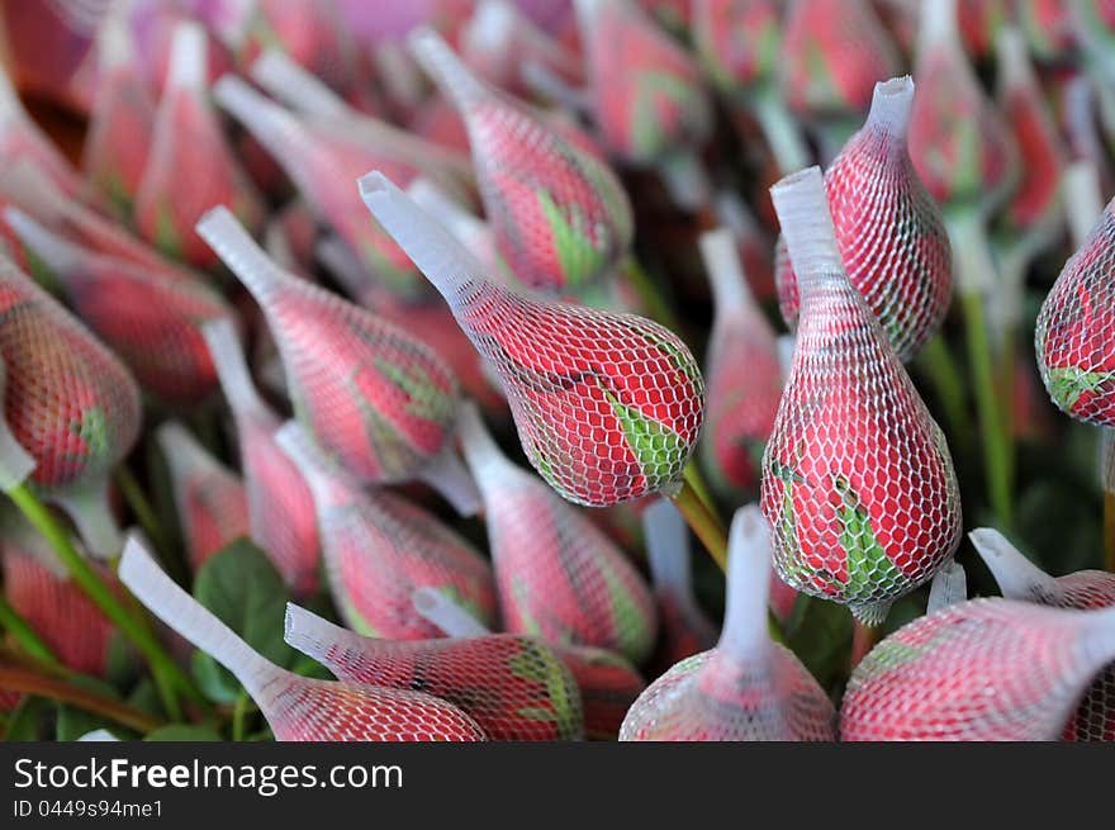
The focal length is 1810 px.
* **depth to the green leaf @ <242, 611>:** 51cm
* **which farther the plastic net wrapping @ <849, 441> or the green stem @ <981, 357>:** the green stem
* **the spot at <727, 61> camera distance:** 59cm
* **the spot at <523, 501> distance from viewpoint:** 49cm
